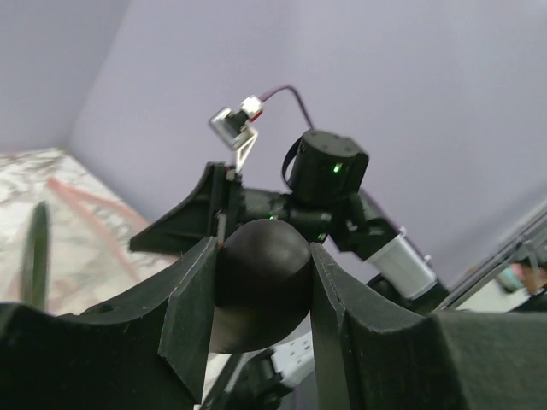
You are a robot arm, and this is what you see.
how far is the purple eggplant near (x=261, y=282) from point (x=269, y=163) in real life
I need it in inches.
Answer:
Approximately 28.5 inches.
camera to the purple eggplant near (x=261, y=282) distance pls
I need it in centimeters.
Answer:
Approximately 12.3 centimeters.
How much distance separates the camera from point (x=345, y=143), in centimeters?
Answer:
Approximately 34.0 centimeters.
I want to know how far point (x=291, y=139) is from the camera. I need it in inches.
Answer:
Approximately 31.5 inches.
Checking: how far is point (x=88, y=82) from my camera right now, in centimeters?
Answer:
Approximately 87.1 centimeters.
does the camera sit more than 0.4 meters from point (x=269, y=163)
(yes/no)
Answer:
Yes.
